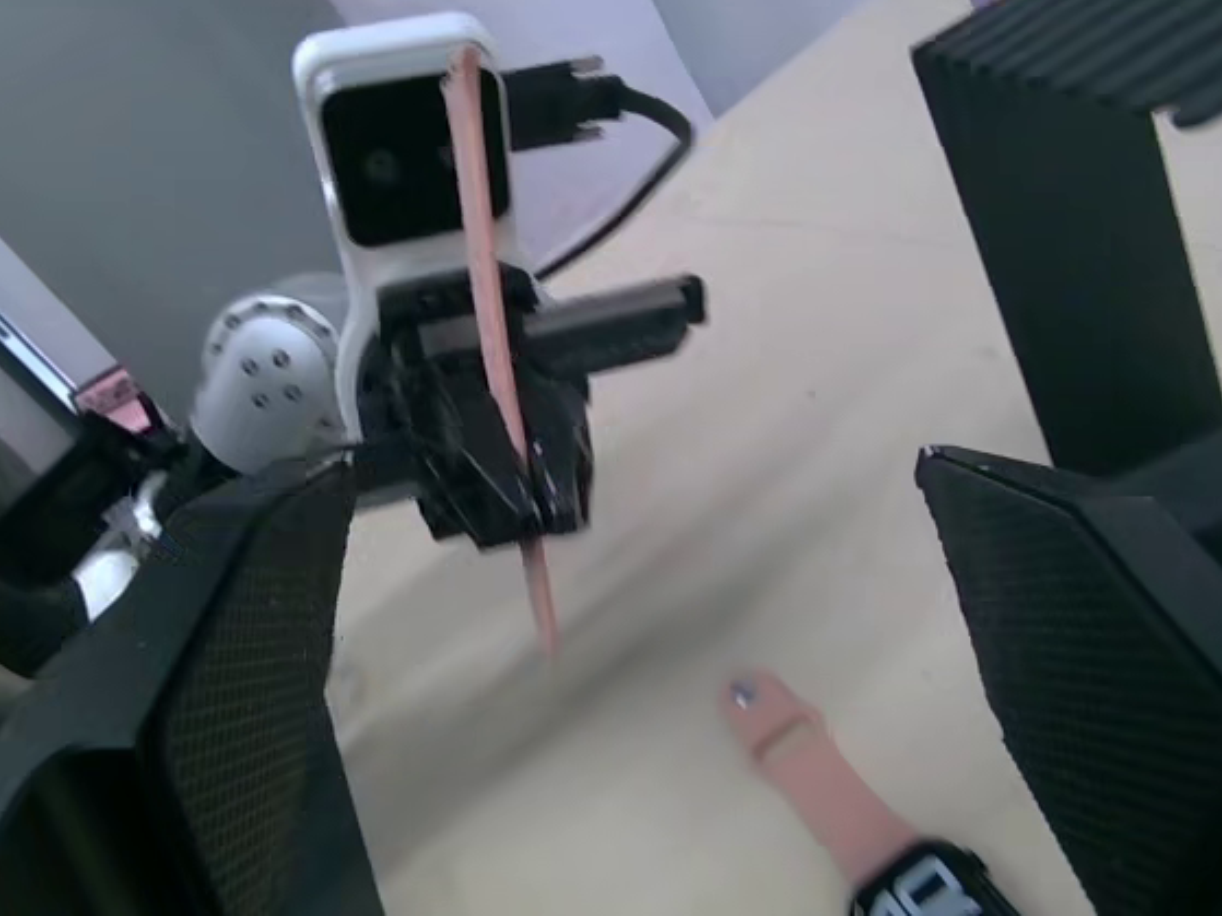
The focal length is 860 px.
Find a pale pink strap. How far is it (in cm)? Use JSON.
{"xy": [781, 731], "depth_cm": 26.9}
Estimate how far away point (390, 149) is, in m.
0.196
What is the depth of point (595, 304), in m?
0.205
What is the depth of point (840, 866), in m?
0.230
